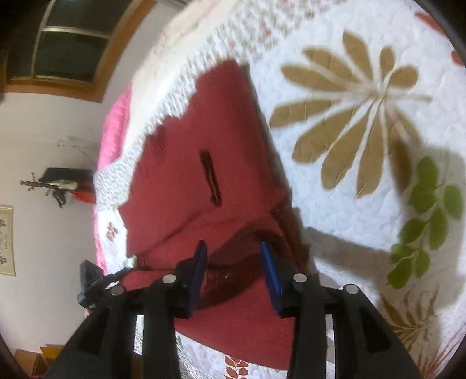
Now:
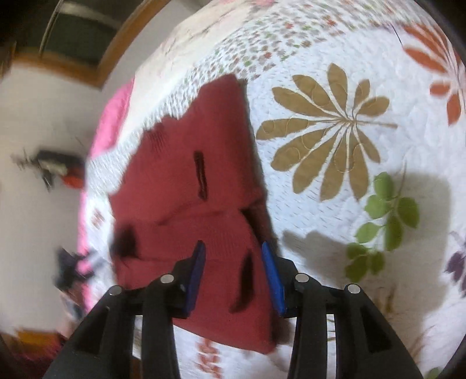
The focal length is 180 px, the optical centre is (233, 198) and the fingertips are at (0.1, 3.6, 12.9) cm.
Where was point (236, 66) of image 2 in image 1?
[234, 50]
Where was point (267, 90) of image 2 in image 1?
[275, 70]
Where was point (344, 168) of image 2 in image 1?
[381, 154]
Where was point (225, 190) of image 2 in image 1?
[239, 192]
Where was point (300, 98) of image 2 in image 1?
[315, 75]
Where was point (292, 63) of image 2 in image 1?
[298, 37]
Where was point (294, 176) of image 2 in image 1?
[323, 169]
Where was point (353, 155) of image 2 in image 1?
[390, 137]
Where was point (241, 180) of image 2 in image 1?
[257, 179]
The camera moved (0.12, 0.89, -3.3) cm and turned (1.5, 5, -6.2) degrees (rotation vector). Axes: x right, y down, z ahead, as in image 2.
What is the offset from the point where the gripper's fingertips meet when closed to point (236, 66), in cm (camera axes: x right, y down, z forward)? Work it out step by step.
Same point in image 1: (234, 50)
Lens distortion: too large to triangulate
Depth ≈ 20.6 cm
Right of the camera ≈ 0.5 cm
Down from the camera ≈ -19.0 cm
From the fingertips = (right, down, depth) - fingertips = (0.5, -19.0, 20.6) - (0.1, 3.6, 12.9) = (0.4, -22.6, 7.7) cm
Is that point where the fingertips would close? no
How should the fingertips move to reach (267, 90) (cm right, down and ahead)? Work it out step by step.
Same point in image 1: (275, 70)
Lens distortion: too large to triangulate
Depth ≈ 17.3 cm
Right of the camera ≈ 3.9 cm
Down from the camera ≈ -12.2 cm
From the fingertips = (right, down, depth) - fingertips = (3.9, -12.2, 17.3) - (0.1, 3.6, 12.9) = (3.8, -15.8, 4.4) cm
Is that point where the fingertips would close? no
